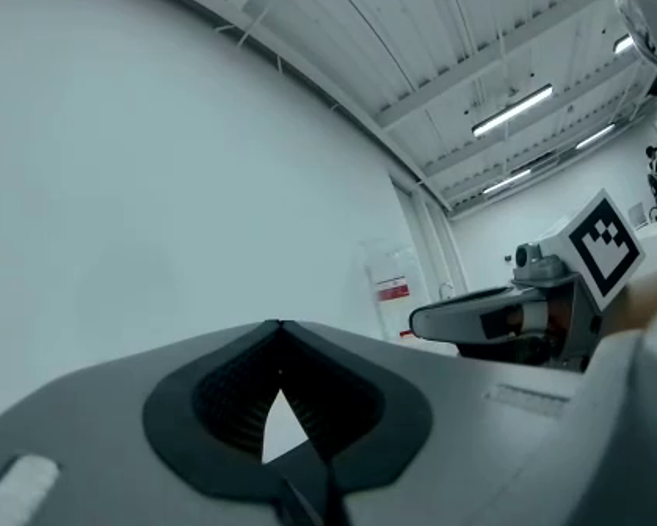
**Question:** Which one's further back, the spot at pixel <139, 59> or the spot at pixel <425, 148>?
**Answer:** Of the spot at pixel <139, 59> and the spot at pixel <425, 148>, the more distant from the viewpoint is the spot at pixel <425, 148>.

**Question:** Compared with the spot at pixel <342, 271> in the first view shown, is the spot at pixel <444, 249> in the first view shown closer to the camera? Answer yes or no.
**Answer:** No.

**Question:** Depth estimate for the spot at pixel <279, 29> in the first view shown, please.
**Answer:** Seen from the camera, the spot at pixel <279, 29> in the first view shown lies at a depth of 105.2 cm.

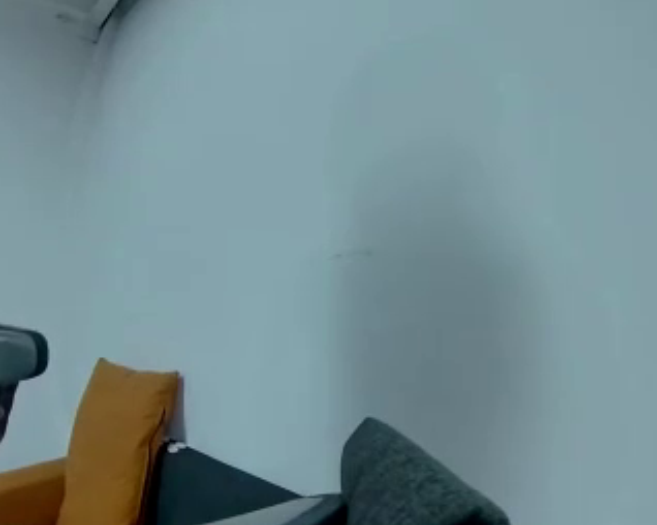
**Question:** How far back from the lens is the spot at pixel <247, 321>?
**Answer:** In this image, the depth of the spot at pixel <247, 321> is roughly 50.5 cm.

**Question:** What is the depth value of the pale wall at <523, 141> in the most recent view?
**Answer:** Looking through the camera, the pale wall at <523, 141> in the most recent view is about 30.7 cm away.

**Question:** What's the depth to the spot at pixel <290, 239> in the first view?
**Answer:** The camera sees the spot at pixel <290, 239> in the first view at a depth of 90.9 cm.

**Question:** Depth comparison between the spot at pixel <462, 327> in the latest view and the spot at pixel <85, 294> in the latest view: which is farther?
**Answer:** Between the spot at pixel <462, 327> in the latest view and the spot at pixel <85, 294> in the latest view, the more distant from the lens is the spot at pixel <85, 294> in the latest view.

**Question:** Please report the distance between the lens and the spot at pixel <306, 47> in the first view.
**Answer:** From the lens, the spot at pixel <306, 47> in the first view is about 124.3 cm away.

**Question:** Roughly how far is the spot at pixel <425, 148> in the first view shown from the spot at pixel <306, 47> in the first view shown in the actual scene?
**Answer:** The spot at pixel <306, 47> in the first view shown lies at a distance from the spot at pixel <425, 148> in the first view shown of about 223.3 cm.

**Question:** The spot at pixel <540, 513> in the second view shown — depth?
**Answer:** The distance between the lens and the spot at pixel <540, 513> in the second view shown is 21.1 cm.

